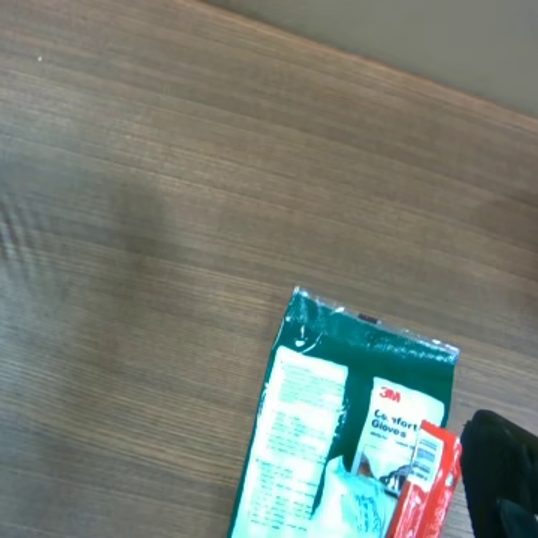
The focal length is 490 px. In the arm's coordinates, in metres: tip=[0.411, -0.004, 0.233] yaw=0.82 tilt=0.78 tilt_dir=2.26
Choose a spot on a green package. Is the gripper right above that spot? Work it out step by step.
Green package: at (360, 375)
Where the gripper would land: (159, 432)
Gap right in the picture ≈ 0.139 m
Gap up in the picture ≈ 0.040 m
Picture right, in the arm's axes = (cos(yaw), sin(yaw)) = (cos(0.82), sin(0.82)) = (0.682, 0.731)
Picture up, in the arm's axes = (-sin(yaw), cos(yaw)) = (-0.731, 0.682)
Move = gap right × picture right + gap up × picture up = 0.139 × (0.682, 0.731) + 0.040 × (-0.731, 0.682) = (0.066, 0.129) m
New position = tip + move = (0.411, -0.004) + (0.066, 0.129) = (0.477, 0.125) m
Distance to move = √(0.066² + 0.129²) = 0.145 m
Lined up (within 0.02 m)? 0.145 ≥ 0.02, so no
